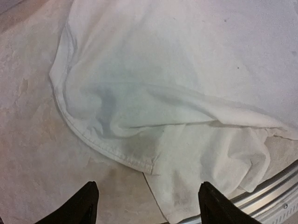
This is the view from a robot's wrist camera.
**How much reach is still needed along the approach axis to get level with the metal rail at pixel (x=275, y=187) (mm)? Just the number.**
54

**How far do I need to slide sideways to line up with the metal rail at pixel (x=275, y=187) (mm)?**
217 right

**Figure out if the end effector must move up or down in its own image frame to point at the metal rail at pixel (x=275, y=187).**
down

